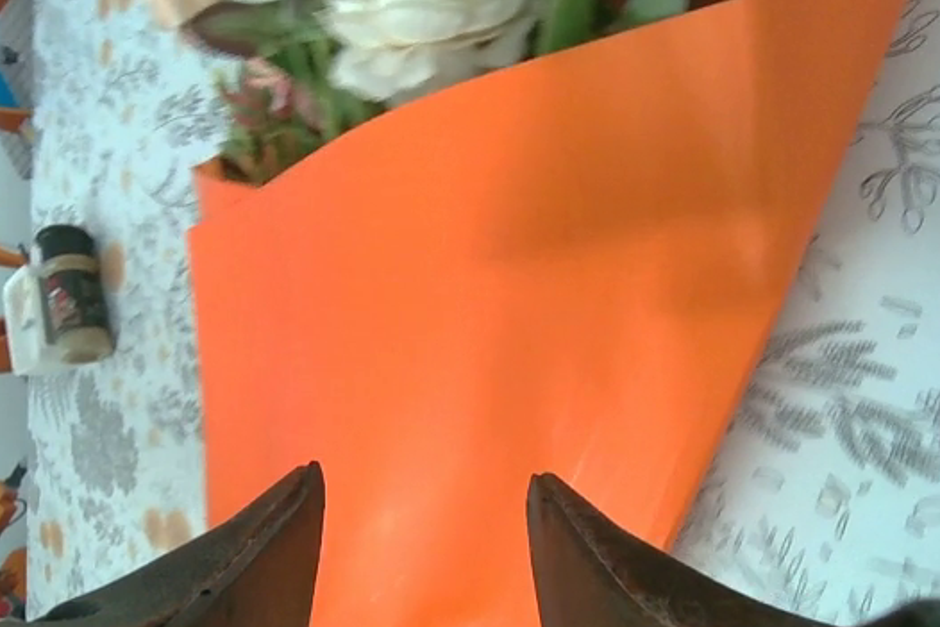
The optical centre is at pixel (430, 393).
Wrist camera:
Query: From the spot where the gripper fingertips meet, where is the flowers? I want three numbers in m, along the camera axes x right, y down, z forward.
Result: -0.009, -0.129, 0.048
